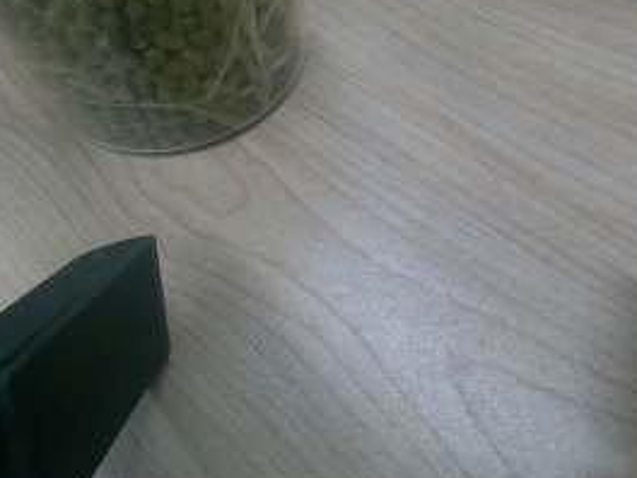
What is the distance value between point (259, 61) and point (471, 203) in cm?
6.5

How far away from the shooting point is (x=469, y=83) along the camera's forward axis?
0.447 ft

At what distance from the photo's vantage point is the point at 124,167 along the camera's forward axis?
13.9cm

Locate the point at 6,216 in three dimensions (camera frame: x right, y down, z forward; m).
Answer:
(-0.077, -0.006, 0.138)

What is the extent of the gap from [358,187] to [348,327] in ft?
0.11

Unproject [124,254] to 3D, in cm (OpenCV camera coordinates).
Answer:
(-2.9, 0.2, 8.3)

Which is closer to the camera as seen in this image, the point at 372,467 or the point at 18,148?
the point at 372,467

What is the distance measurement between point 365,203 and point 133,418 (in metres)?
0.07

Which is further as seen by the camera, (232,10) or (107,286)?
(232,10)

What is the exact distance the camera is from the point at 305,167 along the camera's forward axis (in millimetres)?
130

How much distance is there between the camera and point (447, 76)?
13.8 cm

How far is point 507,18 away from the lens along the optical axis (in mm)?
146

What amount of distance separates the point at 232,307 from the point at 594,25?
0.13m

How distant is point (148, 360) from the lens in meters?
0.09

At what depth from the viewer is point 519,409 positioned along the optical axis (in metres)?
0.10

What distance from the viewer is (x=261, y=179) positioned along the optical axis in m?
0.13

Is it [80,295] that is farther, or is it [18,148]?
[18,148]

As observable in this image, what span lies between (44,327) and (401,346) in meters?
0.07

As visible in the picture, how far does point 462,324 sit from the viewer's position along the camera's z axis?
4.28 inches

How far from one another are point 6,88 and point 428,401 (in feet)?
0.48

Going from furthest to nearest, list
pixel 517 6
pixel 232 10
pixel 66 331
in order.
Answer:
pixel 517 6
pixel 232 10
pixel 66 331

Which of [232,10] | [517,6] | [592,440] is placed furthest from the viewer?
[517,6]

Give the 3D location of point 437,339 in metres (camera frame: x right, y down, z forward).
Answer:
(0.025, 0.021, 0.108)
